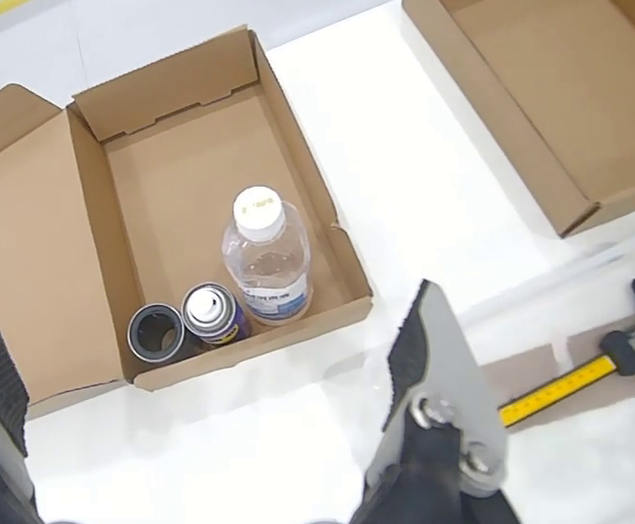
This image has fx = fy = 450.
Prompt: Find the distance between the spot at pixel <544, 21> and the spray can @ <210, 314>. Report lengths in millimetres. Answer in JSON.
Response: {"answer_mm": 493}

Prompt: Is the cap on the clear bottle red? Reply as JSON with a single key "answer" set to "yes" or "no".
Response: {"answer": "no"}

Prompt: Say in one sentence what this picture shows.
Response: A gripper is held over a white surface with an open cardboard box containing a clear bottle and two small cylindrical containers, with part of another box nearby.

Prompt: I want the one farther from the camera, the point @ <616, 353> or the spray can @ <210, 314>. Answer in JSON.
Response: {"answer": "point @ <616, 353>"}

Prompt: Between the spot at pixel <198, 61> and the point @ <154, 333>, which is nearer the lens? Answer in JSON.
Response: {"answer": "point @ <154, 333>"}

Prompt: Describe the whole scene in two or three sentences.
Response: An open brown cardboard box sits on a white surface, holding a clear plastic bottle with a white cap, a small can with a white top and a dark open-topped cylinder. Part of a second cardboard box is at the top right, and a yellow strip with black markings, like a measuring tape, lies at the right. The dark and grey fingers of a gripper reach in from the bottom of the picture.

